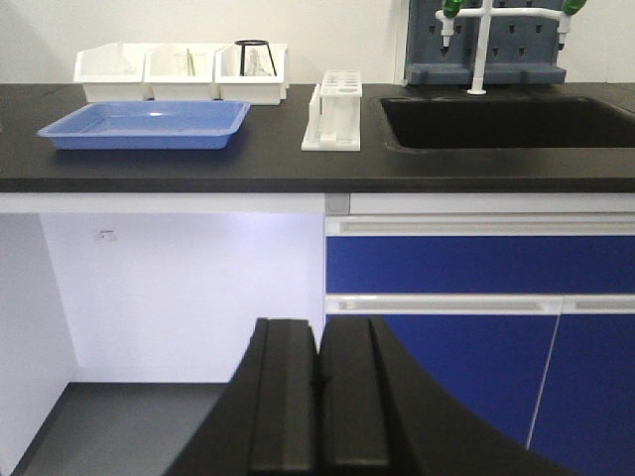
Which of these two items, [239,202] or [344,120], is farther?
[344,120]

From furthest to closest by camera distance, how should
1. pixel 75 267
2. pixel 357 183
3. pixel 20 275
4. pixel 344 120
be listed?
pixel 75 267
pixel 20 275
pixel 344 120
pixel 357 183

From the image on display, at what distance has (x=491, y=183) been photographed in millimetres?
706

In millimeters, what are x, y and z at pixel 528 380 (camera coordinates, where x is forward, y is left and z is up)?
(879, -372, -275)

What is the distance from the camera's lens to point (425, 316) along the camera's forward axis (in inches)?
32.68

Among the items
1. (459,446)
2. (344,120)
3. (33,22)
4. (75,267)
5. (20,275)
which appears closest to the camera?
(459,446)

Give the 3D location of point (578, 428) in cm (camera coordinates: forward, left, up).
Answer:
(92.2, -48.3, -37.8)

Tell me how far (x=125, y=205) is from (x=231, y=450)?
73.3 cm

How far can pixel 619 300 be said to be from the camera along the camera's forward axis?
0.811 metres

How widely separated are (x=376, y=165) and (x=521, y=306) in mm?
339

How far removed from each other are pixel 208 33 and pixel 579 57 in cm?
99.6

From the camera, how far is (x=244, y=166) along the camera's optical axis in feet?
2.503

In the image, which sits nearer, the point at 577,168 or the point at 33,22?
the point at 577,168

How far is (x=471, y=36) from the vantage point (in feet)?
4.203

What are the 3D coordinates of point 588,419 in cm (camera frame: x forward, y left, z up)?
(91.3, -49.6, -35.8)

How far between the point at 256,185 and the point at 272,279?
1.762 feet

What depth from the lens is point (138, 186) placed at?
0.727 meters

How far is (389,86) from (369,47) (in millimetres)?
124

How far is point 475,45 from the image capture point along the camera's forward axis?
4.230 ft

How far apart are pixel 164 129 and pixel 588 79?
1.127 m

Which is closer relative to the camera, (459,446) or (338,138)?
(459,446)

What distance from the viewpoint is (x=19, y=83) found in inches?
54.66

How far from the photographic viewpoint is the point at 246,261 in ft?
3.943
